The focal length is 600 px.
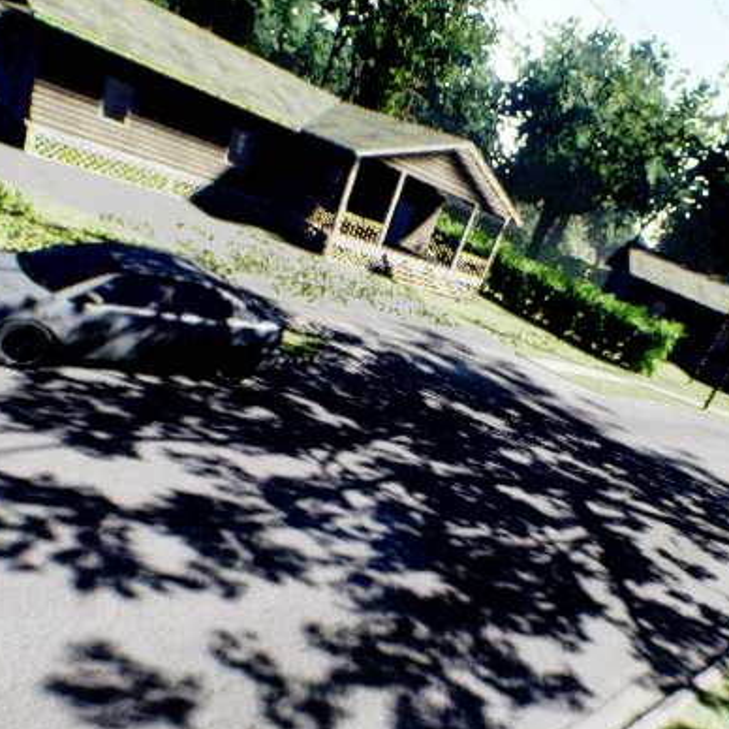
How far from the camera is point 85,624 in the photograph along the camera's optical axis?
4879 mm

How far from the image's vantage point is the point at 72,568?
5424 millimetres

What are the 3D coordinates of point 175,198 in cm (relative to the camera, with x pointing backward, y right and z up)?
(-2749, -780, 684)

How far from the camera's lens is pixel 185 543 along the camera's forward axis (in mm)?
6204

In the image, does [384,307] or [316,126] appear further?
[316,126]

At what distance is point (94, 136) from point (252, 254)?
329 inches

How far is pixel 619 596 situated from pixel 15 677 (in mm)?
7264

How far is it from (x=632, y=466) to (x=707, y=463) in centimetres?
500

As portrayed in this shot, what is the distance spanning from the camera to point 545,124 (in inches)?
2988

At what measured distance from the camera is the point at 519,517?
936 cm

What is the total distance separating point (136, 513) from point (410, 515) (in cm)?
359

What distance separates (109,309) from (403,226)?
90.5 ft

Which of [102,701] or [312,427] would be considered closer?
[102,701]

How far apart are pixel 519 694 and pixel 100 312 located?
729 cm

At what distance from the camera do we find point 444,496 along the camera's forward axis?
916 centimetres

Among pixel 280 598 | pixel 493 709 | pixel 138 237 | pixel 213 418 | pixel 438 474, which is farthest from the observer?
pixel 138 237

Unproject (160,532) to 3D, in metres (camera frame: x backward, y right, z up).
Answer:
(-6.26, -2.07, -1.75)

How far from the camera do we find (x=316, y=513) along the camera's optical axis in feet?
24.7

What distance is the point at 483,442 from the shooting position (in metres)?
12.1

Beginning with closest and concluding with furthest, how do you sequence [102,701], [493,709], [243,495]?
[102,701]
[493,709]
[243,495]

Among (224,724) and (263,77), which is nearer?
(224,724)

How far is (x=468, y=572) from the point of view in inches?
290

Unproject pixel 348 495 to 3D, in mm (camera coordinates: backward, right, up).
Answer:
(-8239, -193, -1834)
